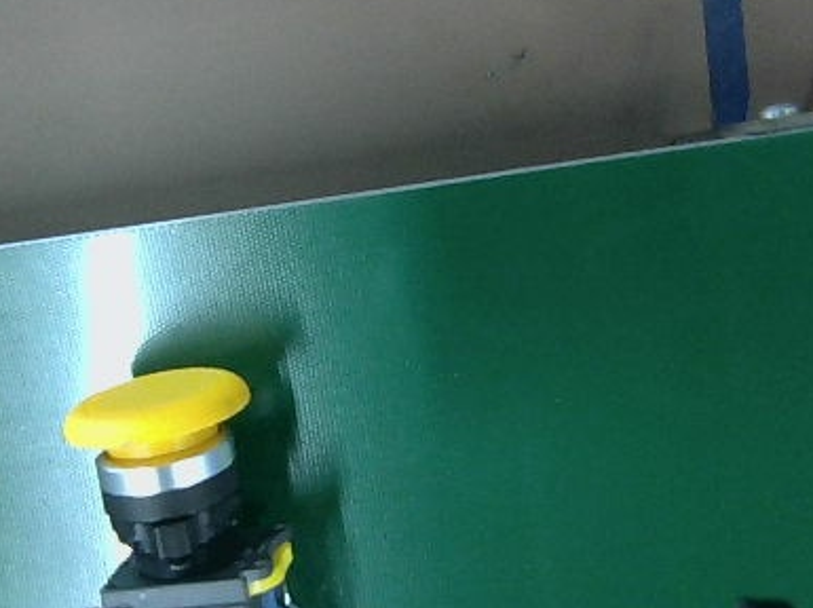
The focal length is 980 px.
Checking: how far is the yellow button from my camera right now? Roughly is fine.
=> Somewhere near 8 inches.
